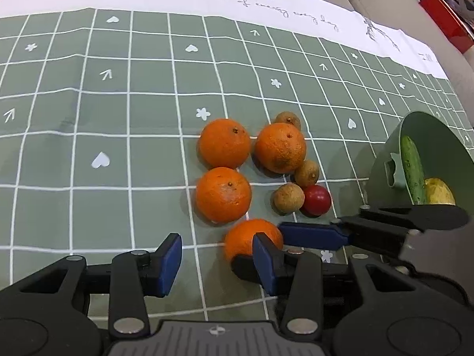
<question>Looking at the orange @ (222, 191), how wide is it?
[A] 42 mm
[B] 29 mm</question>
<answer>[A] 42 mm</answer>
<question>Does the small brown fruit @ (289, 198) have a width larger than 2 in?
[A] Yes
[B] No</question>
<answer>[B] No</answer>
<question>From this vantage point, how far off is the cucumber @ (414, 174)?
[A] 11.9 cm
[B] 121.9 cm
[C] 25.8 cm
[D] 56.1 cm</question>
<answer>[C] 25.8 cm</answer>
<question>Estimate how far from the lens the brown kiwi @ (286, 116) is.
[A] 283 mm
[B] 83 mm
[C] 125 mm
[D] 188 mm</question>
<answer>[A] 283 mm</answer>
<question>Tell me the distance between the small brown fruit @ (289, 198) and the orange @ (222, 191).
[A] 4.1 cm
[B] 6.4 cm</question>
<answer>[B] 6.4 cm</answer>
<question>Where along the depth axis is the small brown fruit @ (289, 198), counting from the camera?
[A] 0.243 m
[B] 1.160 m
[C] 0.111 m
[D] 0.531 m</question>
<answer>[A] 0.243 m</answer>
